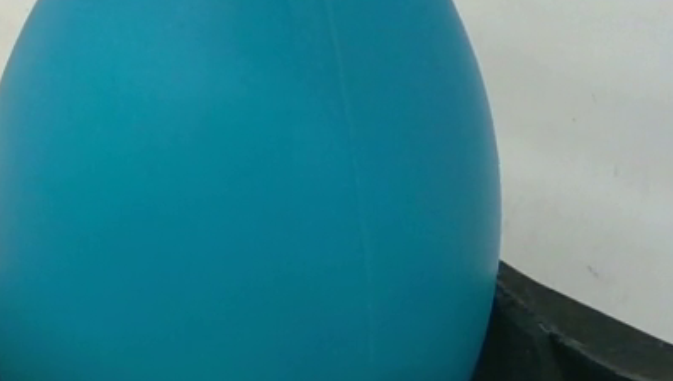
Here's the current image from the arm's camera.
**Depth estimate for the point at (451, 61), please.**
79 mm

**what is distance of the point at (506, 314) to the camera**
103 mm

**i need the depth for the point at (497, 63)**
444 mm

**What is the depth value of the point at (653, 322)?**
391 mm

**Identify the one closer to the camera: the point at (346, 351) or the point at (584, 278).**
the point at (346, 351)

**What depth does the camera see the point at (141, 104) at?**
70 mm

